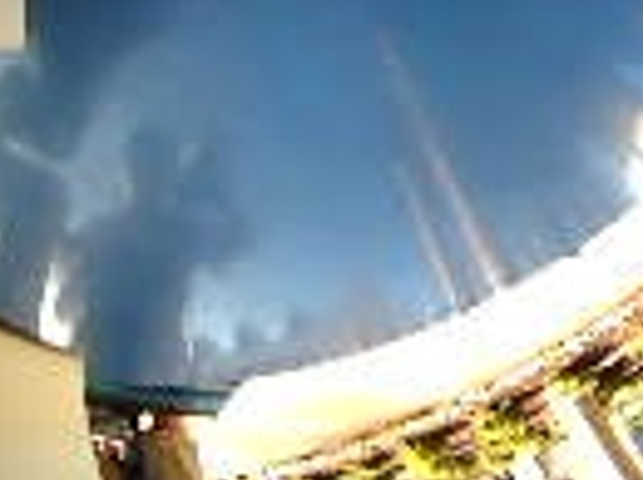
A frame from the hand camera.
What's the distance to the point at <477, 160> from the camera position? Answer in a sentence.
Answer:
In this image, the depth of the point at <477, 160> is roughly 14.9 centimeters.
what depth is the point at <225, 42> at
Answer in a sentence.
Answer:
In this image, the depth of the point at <225, 42> is roughly 10.1 centimeters.
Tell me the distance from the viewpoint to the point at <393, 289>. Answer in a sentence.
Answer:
The picture puts the point at <393, 289> at a depth of 22.7 centimeters.
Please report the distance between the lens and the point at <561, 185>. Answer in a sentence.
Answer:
Measured from the camera, the point at <561, 185> is 17.3 centimeters away.
